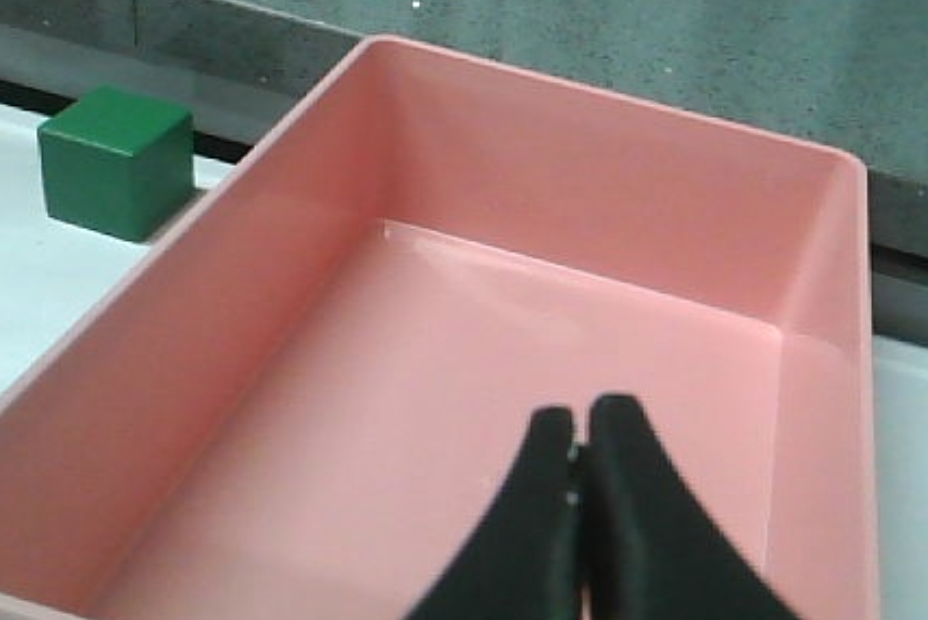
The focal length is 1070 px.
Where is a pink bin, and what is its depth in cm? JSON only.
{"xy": [185, 525], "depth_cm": 37.9}
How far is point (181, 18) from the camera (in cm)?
53.5
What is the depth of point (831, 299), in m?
0.449
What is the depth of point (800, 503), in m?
0.390
